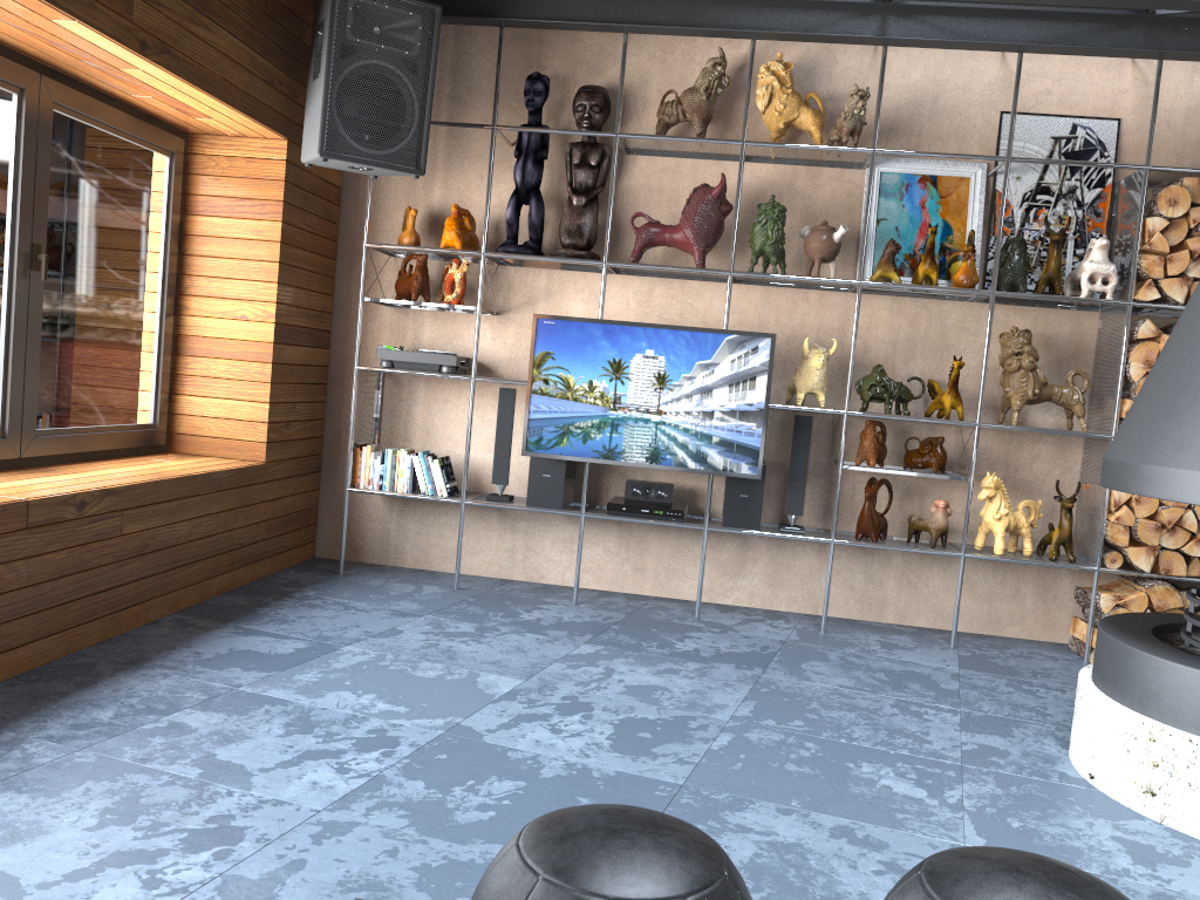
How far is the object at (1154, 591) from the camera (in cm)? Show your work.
Edge pixels: (1121, 578), (1184, 606)
Physical size ~ 30.2 cm
Size in pixels = sqrt((1184 - 1121)**2 + (606 - 578)**2) = 69 px
Focal length ~ 1040 px
Depth = focal length * physical size / size in pixels = 1040 * 30.2 / 69 = 455.2 cm
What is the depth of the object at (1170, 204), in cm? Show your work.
Edge pixels: (1145, 201), (1193, 202)
Physical size ~ 20.7 cm
Size in pixels = sqrt((1193 - 1145)**2 + (202 - 201)**2) = 48 px
Depth = focal length * physical size / size in pixels = 1040 * 20.7 / 48 = 448.5 cm
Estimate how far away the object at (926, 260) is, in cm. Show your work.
Edge pixels: (930, 223), (931, 285)
Physical size ~ 27.9 cm
Size in pixels = sqrt((931 - 930)**2 + (285 - 223)**2) = 62 px
Depth = focal length * physical size / size in pixels = 1040 * 27.9 / 62 = 468.0 cm
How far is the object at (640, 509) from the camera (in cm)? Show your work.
Edge pixels: (606, 504), (685, 515)
Physical size ~ 37.2 cm
Size in pixels = sqrt((685 - 606)**2 + (515 - 504)**2) = 80 px
Depth = focal length * physical size / size in pixels = 1040 * 37.2 / 80 = 483.6 cm
